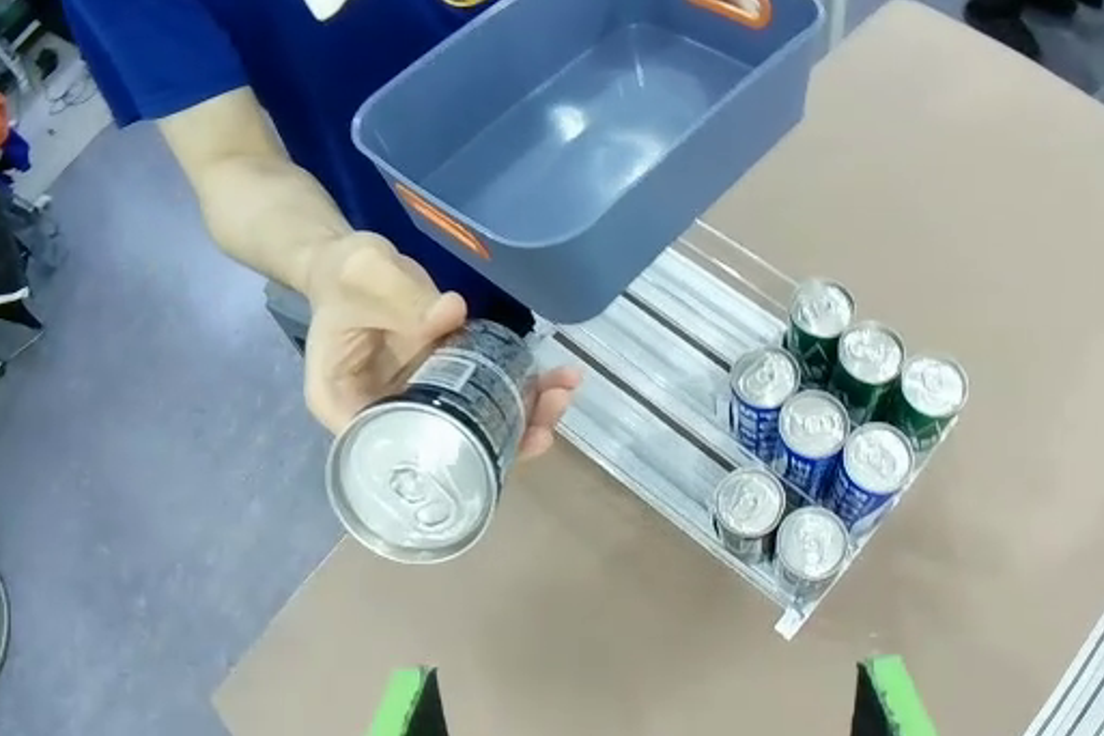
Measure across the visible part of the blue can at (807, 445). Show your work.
Actual size ~ 4.2 cm
Edge pixels: (783, 444), (841, 447)
Apparent size = sqrt((841 - 783)**2 + (447 - 444)**2) = 58 px
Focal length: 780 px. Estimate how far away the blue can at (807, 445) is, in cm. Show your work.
Distance from the camera = focal length * actual size / apparent size = 780 * 4.2 / 58 = 56.5 cm
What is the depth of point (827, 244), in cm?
76.4
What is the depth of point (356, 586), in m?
0.699
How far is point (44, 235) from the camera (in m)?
2.050
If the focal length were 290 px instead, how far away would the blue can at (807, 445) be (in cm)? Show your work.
Distance from the camera = focal length * actual size / apparent size = 290 * 4.2 / 58 = 21.0 cm
